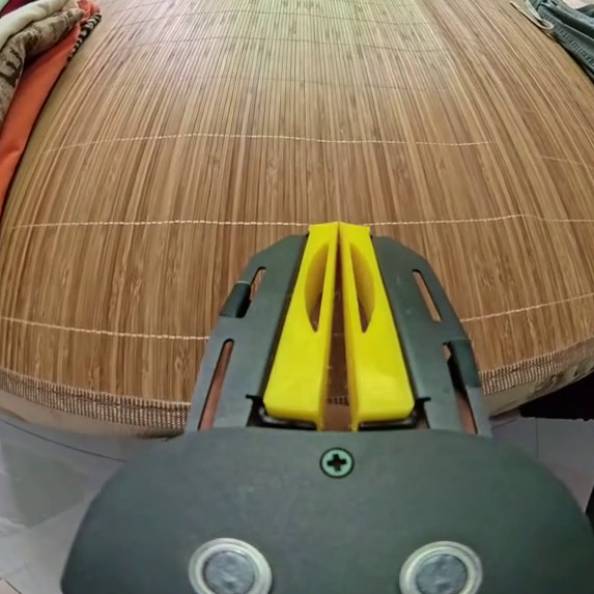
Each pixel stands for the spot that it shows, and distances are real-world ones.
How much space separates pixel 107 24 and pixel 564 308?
0.61 meters

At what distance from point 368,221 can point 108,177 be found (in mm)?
199

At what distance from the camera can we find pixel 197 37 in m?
0.23

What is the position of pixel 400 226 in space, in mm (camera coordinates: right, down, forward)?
(71, -47, 189)

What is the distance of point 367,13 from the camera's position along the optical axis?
0.25 m

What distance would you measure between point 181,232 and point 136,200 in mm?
47

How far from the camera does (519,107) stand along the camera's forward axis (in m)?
0.22

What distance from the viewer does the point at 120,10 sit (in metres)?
0.24

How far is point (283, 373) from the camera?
2.96 inches

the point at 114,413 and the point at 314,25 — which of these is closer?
the point at 114,413

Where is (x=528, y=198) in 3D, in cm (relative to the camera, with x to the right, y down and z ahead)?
(20.0, -7.7, 19.3)

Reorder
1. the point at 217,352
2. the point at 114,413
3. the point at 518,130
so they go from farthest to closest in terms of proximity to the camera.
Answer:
1. the point at 518,130
2. the point at 114,413
3. the point at 217,352

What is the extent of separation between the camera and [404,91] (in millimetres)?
217

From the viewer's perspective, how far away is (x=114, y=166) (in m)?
0.19

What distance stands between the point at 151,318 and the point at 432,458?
16.8 centimetres

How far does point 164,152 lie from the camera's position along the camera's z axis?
0.20 metres

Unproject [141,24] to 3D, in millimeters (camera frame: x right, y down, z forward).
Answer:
(-213, -319, 234)

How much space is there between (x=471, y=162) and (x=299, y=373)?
0.760ft

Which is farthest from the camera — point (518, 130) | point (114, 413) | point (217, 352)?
point (518, 130)

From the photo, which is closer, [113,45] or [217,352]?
[217,352]

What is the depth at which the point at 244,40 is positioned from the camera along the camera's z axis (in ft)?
0.74

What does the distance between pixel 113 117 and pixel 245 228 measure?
0.17 metres
